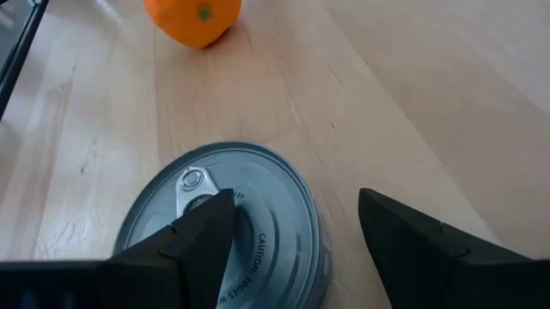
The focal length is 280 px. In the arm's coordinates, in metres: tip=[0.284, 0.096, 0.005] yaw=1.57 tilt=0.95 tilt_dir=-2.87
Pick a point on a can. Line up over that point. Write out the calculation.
Can: pixel (271, 227)
Where the gripper would land: (300, 199)
Error right in the picture ≈ -0.010 m
Error up in the picture ≈ -0.012 m
Picture right, in the arm's axes = (cos(yaw), sin(yaw)) = (cos(1.57), sin(1.57)) = (0.001, 1.000)
Picture up, in the arm's axes = (-sin(yaw), cos(yaw)) = (-1.000, 0.001)
Move = error right · picture right + error up · picture up = -0.010 · (0.001, 1.000) + (-0.012) · (-1.000, 0.001) = (0.012, -0.010) m
Goal = tip + move = (0.284, 0.096) + (0.012, -0.010) = (0.296, 0.086) m
Distance to move = √(0.012² + (-0.010)²) = 0.016 m
Lined up to begin with (within 0.02 m)? 0.016 < 0.02, so yes
